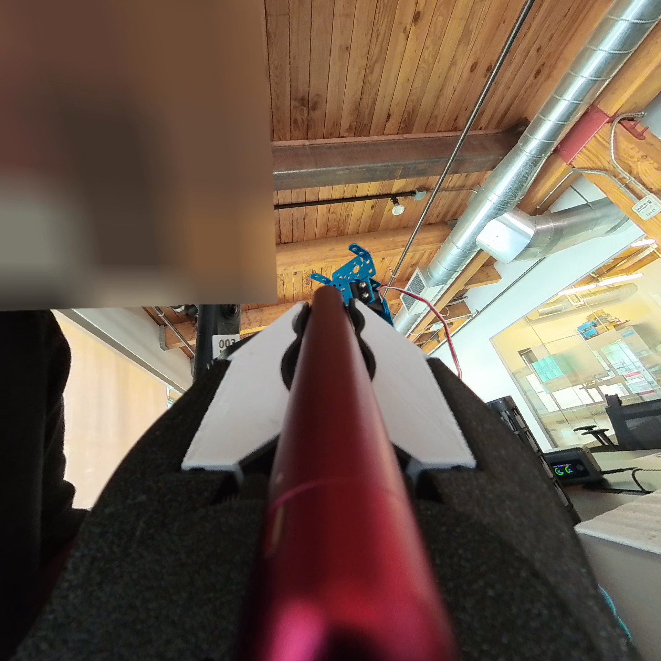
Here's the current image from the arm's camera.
What's the depth of pixel column 404, row 238 in this frame, in metres? Return JSON.
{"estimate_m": 3.29}

I need to know: is pixel column 429, row 45 nearer the camera than pixel column 474, row 168 is? Return JSON.
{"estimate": true}

quick q: pixel column 481, row 228 under 5m from the cam? Return JSON.
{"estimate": true}

What's the range from the camera to pixel column 205, row 365, in metres? Return JSON.
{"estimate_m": 0.28}

From the camera, how far is pixel column 345, row 45, in metres? Return JSON.
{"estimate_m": 1.73}

